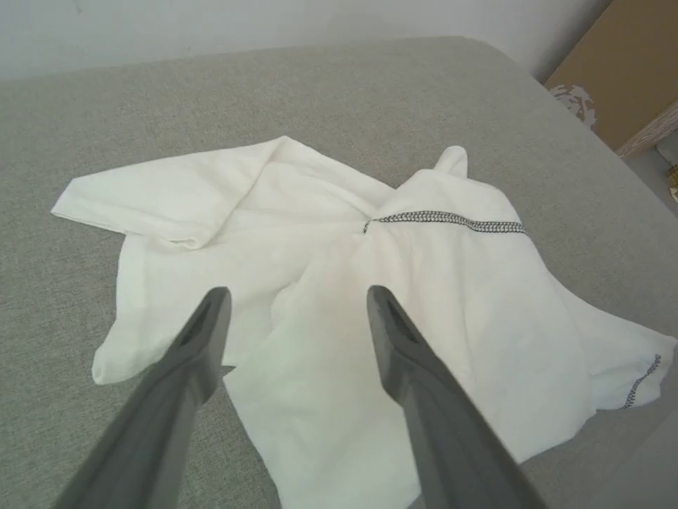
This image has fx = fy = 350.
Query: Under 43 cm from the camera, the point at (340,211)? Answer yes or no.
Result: yes
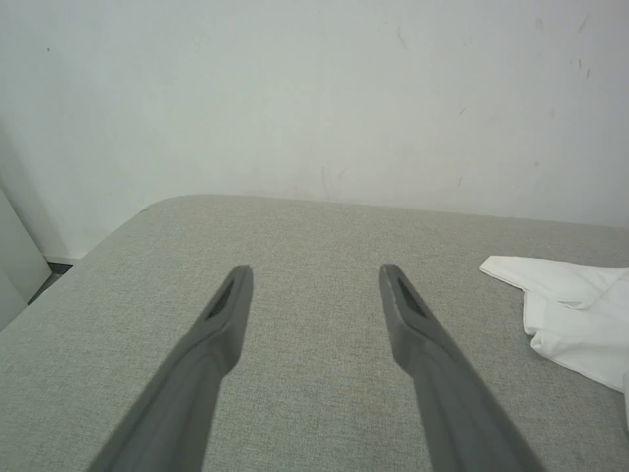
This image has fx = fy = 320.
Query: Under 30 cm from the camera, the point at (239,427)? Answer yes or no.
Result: yes
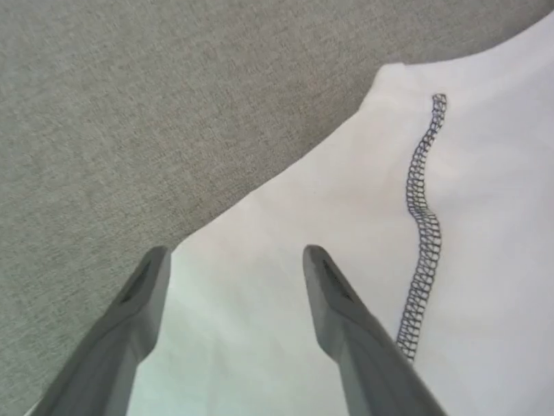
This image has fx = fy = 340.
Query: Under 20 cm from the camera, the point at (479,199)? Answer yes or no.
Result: yes
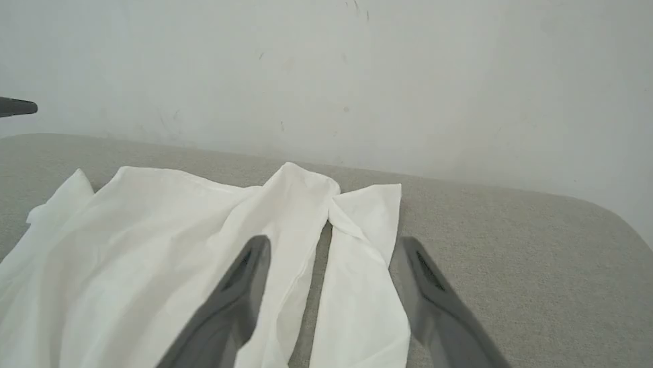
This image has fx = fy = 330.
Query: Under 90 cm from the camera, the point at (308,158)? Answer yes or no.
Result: yes
